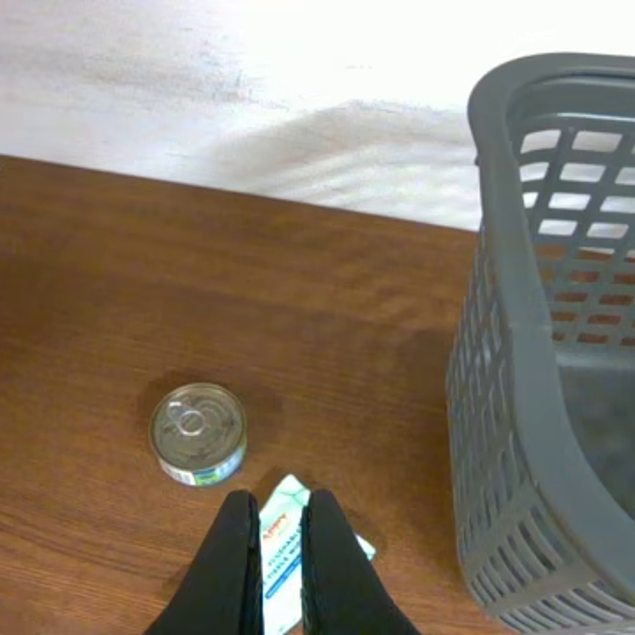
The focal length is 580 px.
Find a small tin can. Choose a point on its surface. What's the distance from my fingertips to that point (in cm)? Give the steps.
Where the fingertips would meet: at (298, 521), depth: about 9.5 cm
Small tin can: at (200, 425), depth: about 44.9 cm
Ahead = object depth - fingertip depth = 44.9 - 9.5 = 35.4 cm
Right of the fingertips: about -8.1 cm
Down from the fingertips: about 5.0 cm
Total distance = sqrt(ahead^2 + right^2 + down^2) = sqrt(35.4^2 + (-8.1)^2 + 5.0^2) = 36.7 cm
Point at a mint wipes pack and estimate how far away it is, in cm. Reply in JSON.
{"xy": [281, 512], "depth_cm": 42.0}
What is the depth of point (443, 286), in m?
0.584
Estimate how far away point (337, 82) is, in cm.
53.3
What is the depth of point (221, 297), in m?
0.568
